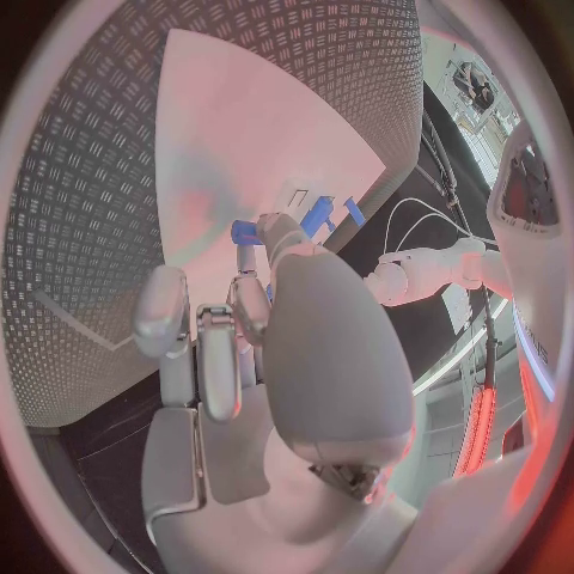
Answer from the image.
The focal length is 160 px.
1. How much distance separates the camera from the surface at (400, 225)?
[1] 627 mm [2] 1288 mm
1
2. Tell me how far into the scene the surface at (389, 258) sits, measured from the camera.
[1] 361 mm [2] 516 mm
1
3. If I drew a straight line from the surface at (257, 144) to the surface at (372, 220), how long would it be?
[1] 792 mm [2] 1668 mm [3] 3515 mm
1
4. Between the surface at (324, 211) and the surface at (257, 144), which is nearer the lens?
[1] the surface at (324, 211) [2] the surface at (257, 144)
2
5. I want to know how far the surface at (274, 191) is from the camera.
[1] 141 mm [2] 54 mm [3] 88 mm [4] 228 mm
1
6. Say how far the surface at (400, 225) is from the surface at (274, 191).
[1] 767 mm [2] 473 mm [3] 292 mm
1
